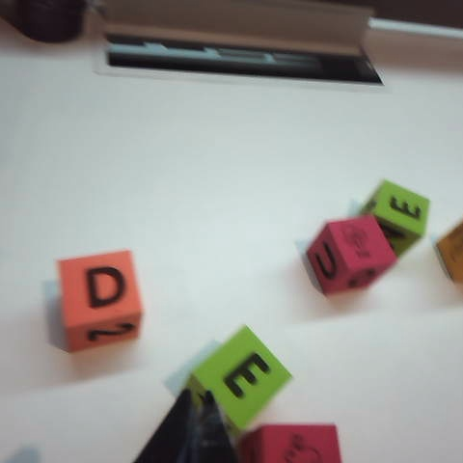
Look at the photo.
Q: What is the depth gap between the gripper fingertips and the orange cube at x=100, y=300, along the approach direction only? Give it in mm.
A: 170 mm
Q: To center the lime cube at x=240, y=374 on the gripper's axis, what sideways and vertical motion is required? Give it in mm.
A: 9 mm right; 142 mm down
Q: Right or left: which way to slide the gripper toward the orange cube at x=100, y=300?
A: Left
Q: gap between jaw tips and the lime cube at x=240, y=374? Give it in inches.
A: 7.9 in
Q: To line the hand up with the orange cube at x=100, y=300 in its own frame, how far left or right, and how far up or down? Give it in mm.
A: 85 mm left; 103 mm down
